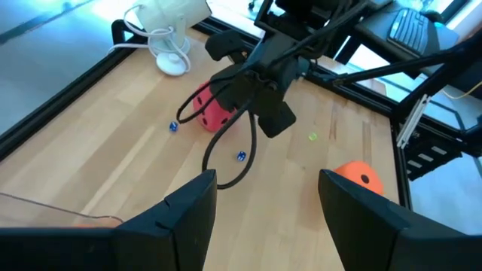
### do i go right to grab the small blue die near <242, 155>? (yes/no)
No

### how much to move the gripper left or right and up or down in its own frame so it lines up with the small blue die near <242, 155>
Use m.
0.01 m left; 0.15 m down

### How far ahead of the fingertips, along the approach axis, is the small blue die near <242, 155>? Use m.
0.37 m

